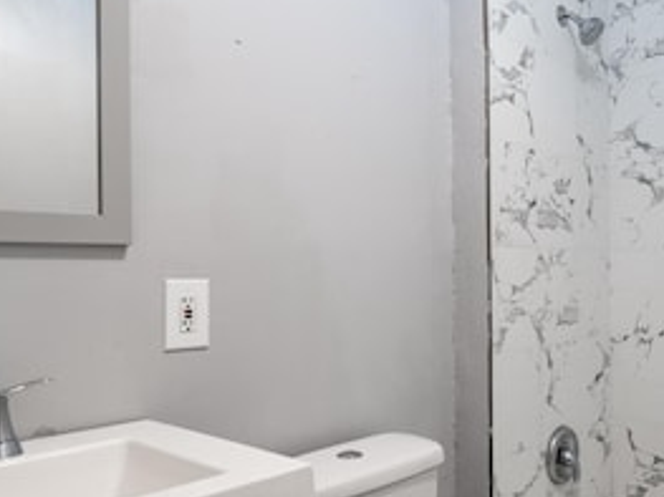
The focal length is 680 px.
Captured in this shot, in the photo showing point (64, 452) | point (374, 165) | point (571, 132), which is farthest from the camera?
point (571, 132)

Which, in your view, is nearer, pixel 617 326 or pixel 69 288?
pixel 69 288

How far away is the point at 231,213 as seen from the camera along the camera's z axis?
4.91 feet

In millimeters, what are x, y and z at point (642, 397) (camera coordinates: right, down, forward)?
(1042, 501, 2084)

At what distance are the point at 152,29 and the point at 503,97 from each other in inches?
36.1

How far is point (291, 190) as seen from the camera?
5.20 ft

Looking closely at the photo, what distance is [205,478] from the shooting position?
1029mm

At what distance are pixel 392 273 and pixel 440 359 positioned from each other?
30 centimetres

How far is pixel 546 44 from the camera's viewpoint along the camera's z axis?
1989 mm

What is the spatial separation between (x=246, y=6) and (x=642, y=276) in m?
1.47

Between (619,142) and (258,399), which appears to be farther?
(619,142)

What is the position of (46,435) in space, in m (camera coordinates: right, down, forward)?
(-0.47, 0.32, 1.27)

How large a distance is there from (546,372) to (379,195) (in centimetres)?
75

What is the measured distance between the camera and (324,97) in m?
1.65

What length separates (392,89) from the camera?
5.85ft

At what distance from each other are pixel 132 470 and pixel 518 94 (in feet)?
4.48

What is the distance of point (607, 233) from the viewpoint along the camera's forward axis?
7.20 feet

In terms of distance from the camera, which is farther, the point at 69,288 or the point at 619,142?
the point at 619,142

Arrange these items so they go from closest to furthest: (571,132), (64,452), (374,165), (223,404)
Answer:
1. (64,452)
2. (223,404)
3. (374,165)
4. (571,132)

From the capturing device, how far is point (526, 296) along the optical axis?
188cm

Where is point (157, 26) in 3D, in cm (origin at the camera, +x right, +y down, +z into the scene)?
(-31, -43, 142)

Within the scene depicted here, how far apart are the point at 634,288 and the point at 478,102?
87cm

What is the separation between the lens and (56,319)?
4.24ft
